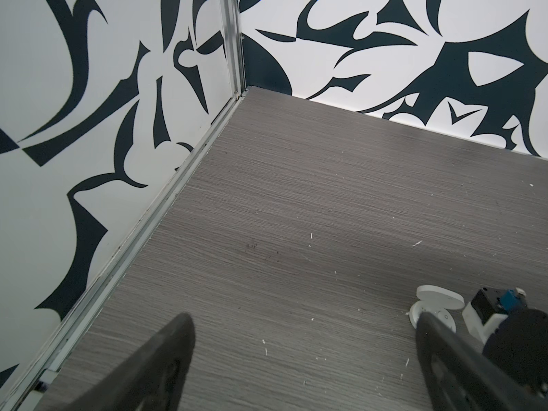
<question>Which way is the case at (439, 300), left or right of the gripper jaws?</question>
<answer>right</answer>
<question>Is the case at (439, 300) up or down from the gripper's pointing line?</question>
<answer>down</answer>
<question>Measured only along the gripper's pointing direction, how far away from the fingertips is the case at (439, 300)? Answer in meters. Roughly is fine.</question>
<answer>0.15</answer>
